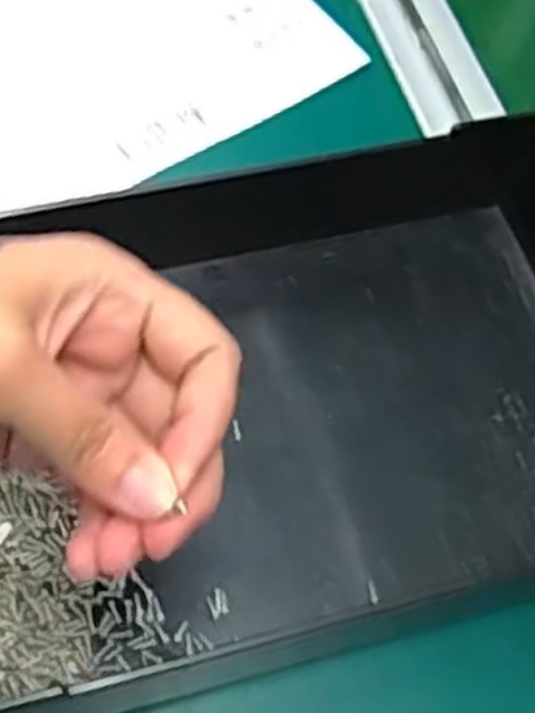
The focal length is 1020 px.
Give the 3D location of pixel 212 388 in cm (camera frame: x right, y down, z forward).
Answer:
(-1.4, 0.8, 25.0)

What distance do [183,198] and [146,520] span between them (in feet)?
0.487

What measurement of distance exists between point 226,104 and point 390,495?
192 mm

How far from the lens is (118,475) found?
0.771ft

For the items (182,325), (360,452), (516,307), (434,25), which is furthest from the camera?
(434,25)

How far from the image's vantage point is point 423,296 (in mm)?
397

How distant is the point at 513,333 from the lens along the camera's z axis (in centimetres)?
39.1

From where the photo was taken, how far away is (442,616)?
1.086 ft

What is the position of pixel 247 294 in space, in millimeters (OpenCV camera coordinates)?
(-8, -23, 389)

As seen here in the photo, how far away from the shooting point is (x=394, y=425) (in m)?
0.364

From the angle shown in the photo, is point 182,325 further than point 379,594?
No

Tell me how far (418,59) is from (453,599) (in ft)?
0.893

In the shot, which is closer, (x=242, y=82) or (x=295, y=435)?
(x=295, y=435)

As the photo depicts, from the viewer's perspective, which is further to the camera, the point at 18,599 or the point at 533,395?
the point at 533,395

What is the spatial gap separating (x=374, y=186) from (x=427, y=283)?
45mm

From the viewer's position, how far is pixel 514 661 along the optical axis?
0.331 m

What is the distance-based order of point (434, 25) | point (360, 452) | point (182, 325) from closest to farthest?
point (182, 325)
point (360, 452)
point (434, 25)

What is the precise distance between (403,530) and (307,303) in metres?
0.097

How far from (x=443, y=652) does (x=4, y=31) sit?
0.324 metres

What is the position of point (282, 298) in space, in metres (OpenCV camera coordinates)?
(0.006, -0.022, 0.390)

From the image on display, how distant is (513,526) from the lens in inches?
13.62

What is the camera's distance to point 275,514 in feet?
1.119

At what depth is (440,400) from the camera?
37.1 centimetres
